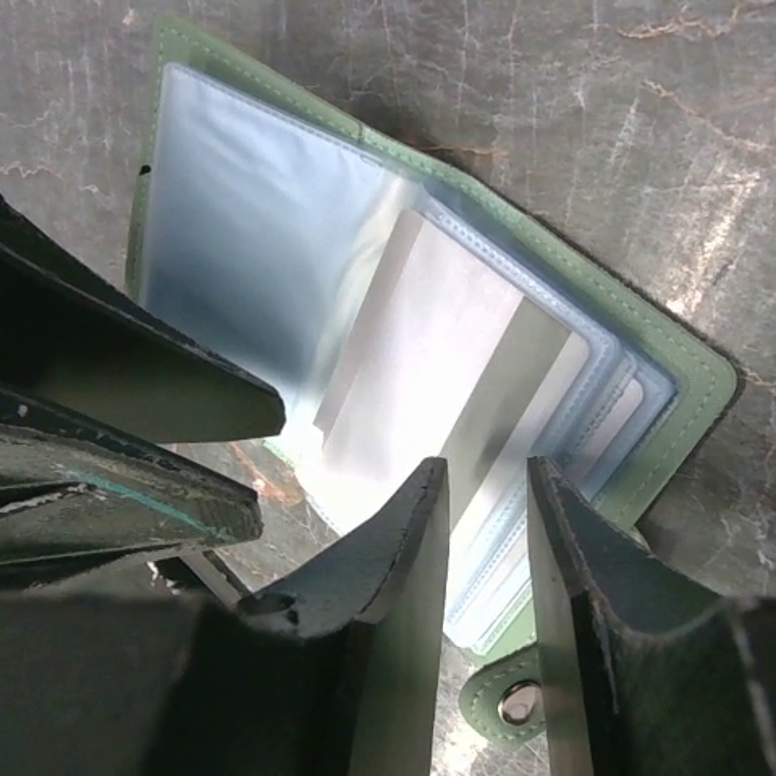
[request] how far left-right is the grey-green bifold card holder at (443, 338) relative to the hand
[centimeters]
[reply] left: 1.0
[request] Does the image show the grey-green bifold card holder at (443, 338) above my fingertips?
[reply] yes
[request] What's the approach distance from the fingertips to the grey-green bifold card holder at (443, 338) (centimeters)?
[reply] 2.8
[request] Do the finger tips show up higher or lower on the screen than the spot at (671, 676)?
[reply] higher
